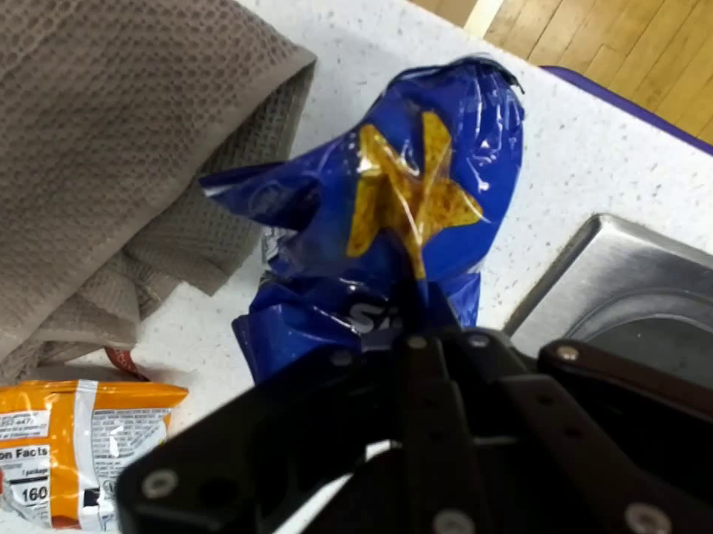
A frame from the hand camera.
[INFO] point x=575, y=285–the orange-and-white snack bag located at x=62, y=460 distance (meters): 0.297
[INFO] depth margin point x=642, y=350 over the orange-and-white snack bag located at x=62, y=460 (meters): 0.063
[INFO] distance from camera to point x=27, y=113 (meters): 0.197
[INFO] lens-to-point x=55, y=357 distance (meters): 0.297
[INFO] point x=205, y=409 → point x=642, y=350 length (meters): 0.270
